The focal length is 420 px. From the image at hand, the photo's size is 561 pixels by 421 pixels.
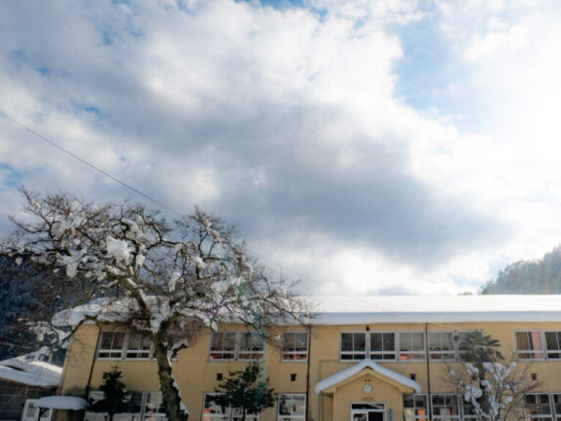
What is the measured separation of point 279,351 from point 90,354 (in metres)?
10.4

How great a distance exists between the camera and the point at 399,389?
63.0 feet

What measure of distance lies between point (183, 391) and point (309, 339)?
716cm

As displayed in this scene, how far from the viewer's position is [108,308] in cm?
1922

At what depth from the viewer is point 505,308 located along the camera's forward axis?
68.9 ft

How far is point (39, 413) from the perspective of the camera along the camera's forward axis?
88.4 feet

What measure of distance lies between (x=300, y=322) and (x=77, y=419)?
535 inches

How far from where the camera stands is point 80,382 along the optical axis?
956 inches

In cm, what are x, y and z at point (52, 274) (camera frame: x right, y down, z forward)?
(-774, 233, 1632)

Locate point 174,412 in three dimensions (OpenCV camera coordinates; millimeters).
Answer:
(-3905, 7807, 16659)

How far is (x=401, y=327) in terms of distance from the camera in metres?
21.8

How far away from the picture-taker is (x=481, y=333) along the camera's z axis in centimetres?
1872

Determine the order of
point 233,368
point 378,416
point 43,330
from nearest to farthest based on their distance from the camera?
point 43,330 → point 378,416 → point 233,368

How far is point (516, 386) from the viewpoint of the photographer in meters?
16.5

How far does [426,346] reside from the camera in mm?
21091

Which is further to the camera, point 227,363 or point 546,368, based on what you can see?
point 227,363

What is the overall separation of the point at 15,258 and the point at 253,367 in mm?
10848

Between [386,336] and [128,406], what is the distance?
13.8 meters

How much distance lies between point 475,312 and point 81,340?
2070cm

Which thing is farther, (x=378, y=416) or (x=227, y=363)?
(x=227, y=363)

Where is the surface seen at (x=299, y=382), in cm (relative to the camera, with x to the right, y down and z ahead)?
(113, 912, 2174)

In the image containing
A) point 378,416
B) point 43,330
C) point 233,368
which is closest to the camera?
point 43,330

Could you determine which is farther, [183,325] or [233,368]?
[233,368]
